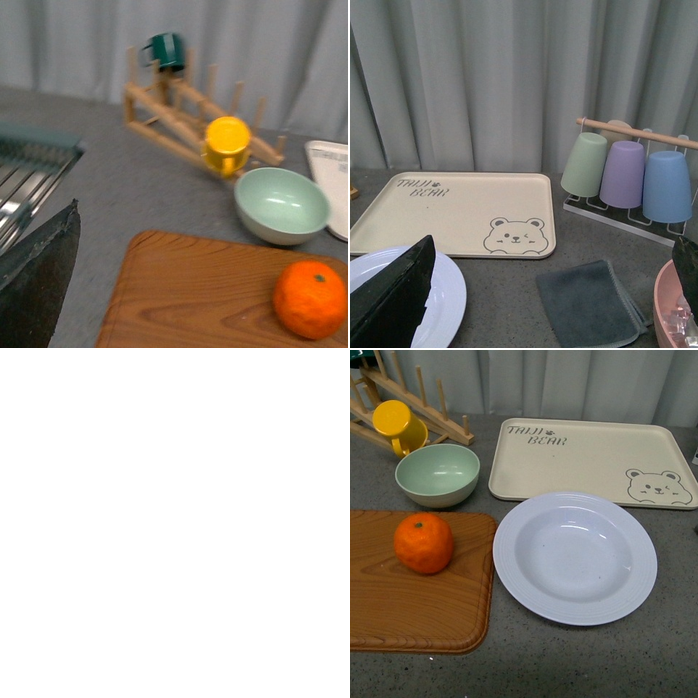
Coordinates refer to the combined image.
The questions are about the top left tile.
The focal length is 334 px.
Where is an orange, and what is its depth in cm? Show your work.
Location: (310, 300)
Endpoints: (290, 331), (332, 268)
Size in the image = √((332 − 290)² + (331 − 268)²) = 76 px
Physical size ≈ 8.2 cm
Depth = focal length × physical size ÷ size in the image = 334 × 8.2 ÷ 76 = 36.0 cm
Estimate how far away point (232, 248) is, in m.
0.457
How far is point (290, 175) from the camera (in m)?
0.537
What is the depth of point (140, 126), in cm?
69.8
